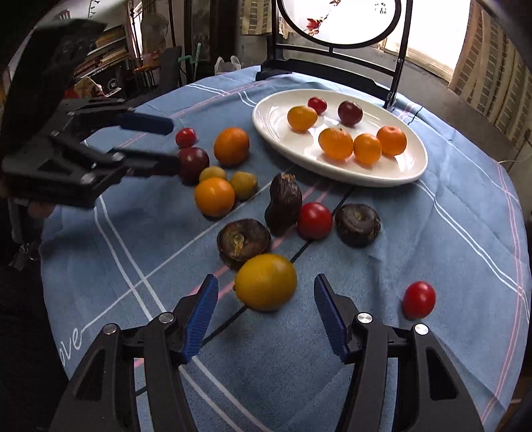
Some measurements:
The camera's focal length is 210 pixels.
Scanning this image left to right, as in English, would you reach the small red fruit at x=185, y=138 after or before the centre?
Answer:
before
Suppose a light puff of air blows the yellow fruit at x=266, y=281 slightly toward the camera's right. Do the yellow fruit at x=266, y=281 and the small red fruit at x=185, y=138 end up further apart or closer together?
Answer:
further apart
